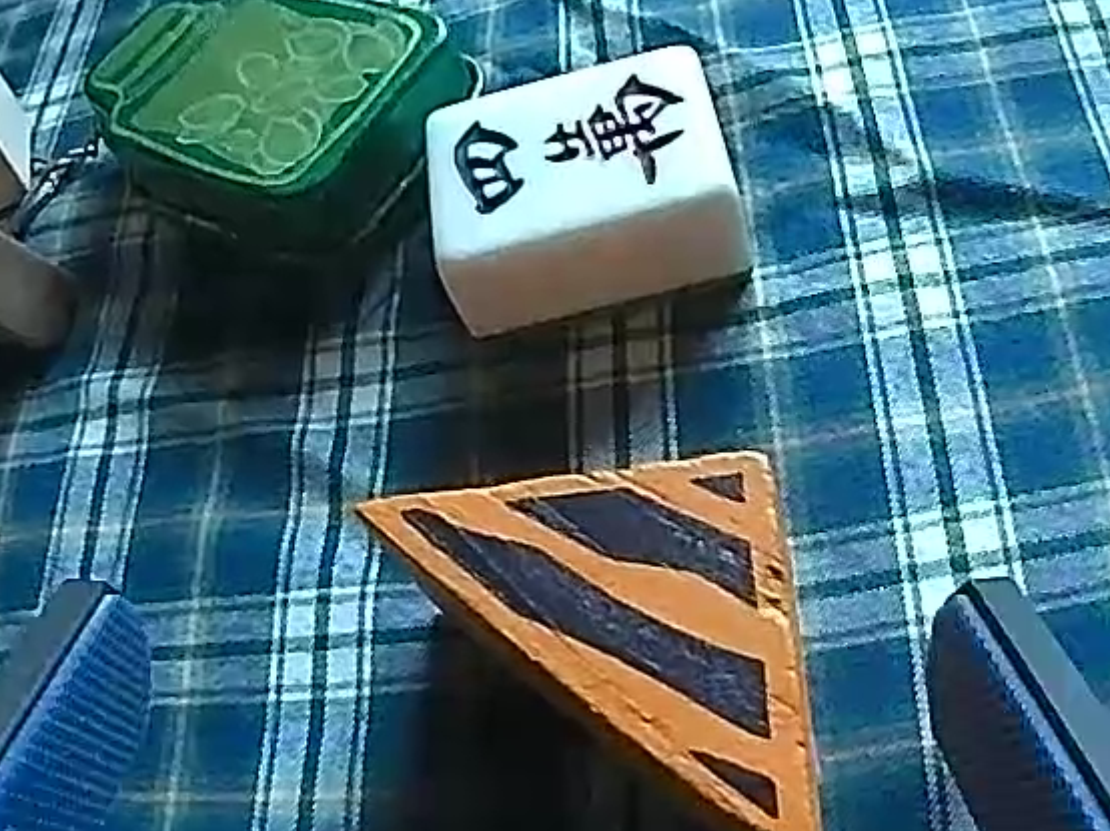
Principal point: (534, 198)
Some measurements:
Q: Where is the mahjong tile located with respect to the camera? Answer as x, y, z in cm, with axes x right, y down, z forward.
A: [0.6, -0.9, 15.4]
Q: Suppose the camera sits at the origin with axes x right, y down, z forward. Where, in cm, is the orange striped wedge?
A: [0.8, 3.4, 10.6]
